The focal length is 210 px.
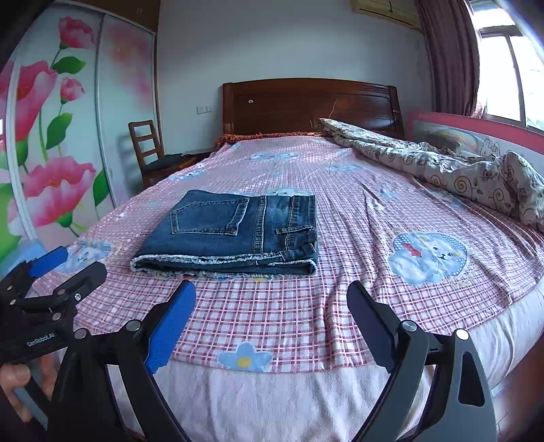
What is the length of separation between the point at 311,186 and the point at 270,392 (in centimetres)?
51.6

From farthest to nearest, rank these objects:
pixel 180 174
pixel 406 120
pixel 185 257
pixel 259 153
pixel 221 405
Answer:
1. pixel 406 120
2. pixel 259 153
3. pixel 180 174
4. pixel 185 257
5. pixel 221 405

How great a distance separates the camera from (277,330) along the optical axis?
0.618 ft

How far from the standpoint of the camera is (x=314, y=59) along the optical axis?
1511 mm

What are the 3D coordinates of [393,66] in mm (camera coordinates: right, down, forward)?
(1268, -1689, 1421)

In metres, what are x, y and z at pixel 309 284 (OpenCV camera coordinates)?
(0.044, 0.066, 0.240)

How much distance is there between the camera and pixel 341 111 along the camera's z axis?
1678mm

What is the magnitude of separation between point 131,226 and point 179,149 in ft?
6.181

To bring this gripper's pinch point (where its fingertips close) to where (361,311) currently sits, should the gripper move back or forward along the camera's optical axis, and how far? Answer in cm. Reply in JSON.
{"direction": "back", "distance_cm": 4.3}

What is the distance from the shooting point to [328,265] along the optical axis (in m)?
0.268

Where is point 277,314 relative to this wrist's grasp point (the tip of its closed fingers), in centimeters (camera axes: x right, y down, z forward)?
(0.5, 5.3, 7.6)

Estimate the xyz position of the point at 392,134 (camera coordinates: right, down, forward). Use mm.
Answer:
(1190, -928, 1684)

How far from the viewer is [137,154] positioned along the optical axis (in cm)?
128.1

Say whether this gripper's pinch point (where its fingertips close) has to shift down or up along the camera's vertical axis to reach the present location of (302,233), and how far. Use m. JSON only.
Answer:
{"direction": "up", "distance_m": 0.030}

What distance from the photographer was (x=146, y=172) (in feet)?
4.352

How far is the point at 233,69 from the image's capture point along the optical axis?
1.590 m

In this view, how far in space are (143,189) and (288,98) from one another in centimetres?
158.0

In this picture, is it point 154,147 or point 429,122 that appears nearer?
point 429,122

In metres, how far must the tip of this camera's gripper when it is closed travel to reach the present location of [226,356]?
0.098

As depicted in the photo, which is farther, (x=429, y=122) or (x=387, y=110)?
(x=387, y=110)

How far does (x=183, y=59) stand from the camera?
4.958 ft

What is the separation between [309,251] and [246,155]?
938mm

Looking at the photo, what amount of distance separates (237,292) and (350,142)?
1.170 metres

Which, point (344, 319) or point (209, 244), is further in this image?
point (209, 244)

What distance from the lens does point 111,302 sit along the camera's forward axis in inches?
8.38

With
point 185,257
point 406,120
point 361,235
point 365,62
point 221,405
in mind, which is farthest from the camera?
point 406,120

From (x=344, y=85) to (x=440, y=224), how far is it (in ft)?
6.142
